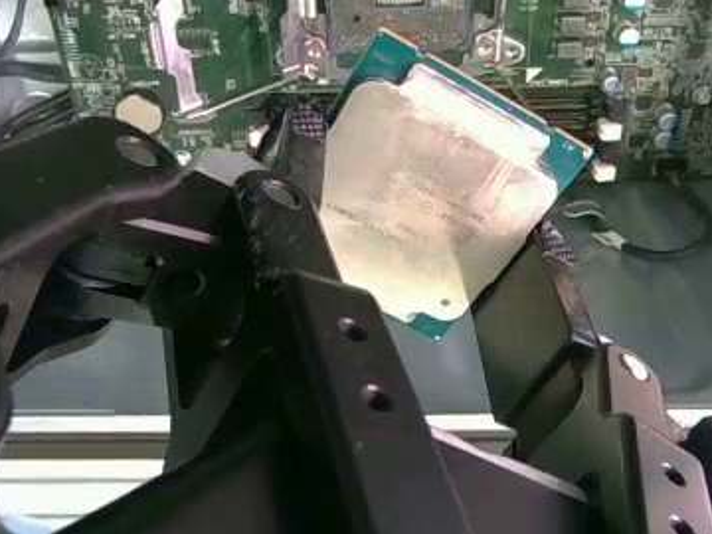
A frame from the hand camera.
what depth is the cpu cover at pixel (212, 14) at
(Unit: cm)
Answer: The camera is 31.6 centimetres from the cpu cover at pixel (212, 14).
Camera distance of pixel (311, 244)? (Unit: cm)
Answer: The depth is 10.3 centimetres.
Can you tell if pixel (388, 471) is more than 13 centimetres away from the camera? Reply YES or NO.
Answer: NO
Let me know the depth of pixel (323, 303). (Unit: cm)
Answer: Roughly 8.8 centimetres.
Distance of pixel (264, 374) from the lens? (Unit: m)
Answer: Roughly 0.090 metres.
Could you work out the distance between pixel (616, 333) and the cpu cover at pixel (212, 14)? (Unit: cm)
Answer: approx 20.0 centimetres
